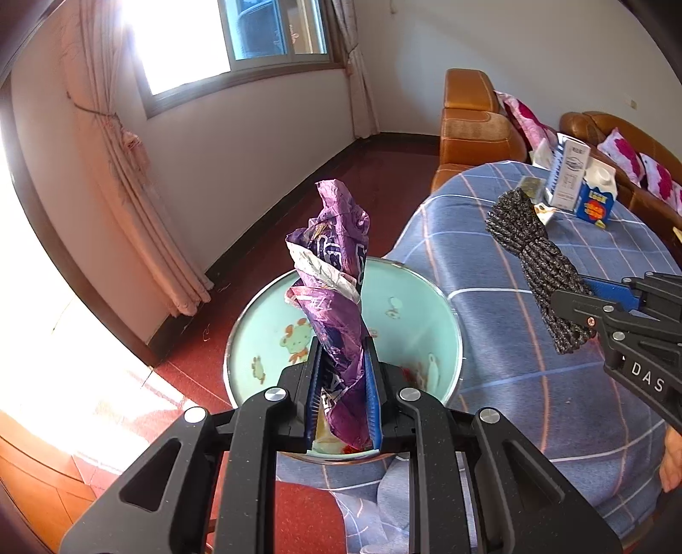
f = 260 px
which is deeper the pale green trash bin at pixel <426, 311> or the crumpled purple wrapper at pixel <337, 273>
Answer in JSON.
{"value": "pale green trash bin"}
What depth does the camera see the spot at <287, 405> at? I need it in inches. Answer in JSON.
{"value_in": 2.9}
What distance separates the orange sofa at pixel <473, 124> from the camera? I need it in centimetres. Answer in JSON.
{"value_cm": 92.6}
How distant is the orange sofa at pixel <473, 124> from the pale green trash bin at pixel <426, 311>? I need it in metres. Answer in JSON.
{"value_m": 1.105}
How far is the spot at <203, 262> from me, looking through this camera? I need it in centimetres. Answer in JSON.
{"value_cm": 110.2}
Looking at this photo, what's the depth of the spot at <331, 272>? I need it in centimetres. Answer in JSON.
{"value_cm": 13.5}
